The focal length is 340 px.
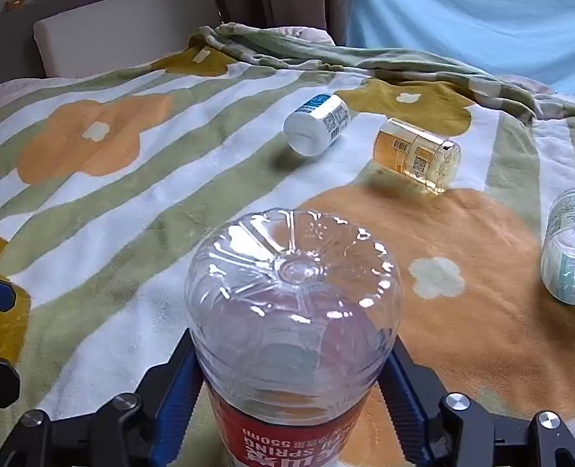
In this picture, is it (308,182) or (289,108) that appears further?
(289,108)

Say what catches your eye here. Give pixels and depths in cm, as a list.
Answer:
- cup (293,346): 7.1 cm
- headboard (113,25): 76.0 cm
- striped flowered blanket (123,227): 31.5 cm

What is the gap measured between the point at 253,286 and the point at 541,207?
13.90 inches

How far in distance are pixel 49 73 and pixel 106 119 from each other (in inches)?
17.80

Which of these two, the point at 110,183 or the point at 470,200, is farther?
the point at 110,183

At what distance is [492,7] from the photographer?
71.6 cm

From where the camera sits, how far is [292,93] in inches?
21.89

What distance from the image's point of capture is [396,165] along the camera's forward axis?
0.328 metres

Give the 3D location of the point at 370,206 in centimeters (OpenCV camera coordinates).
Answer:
(7.9, -2.6, 31.1)

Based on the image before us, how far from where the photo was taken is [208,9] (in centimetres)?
99.6

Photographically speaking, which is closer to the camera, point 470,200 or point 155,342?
point 155,342

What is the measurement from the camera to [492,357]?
169 mm

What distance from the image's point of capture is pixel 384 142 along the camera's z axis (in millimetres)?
331

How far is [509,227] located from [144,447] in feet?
1.078

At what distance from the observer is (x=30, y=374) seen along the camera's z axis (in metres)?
0.175

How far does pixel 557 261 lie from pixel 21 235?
498mm

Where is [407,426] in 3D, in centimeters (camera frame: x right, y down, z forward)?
(3.1, 5.0, 7.2)

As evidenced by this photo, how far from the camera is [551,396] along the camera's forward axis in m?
0.137
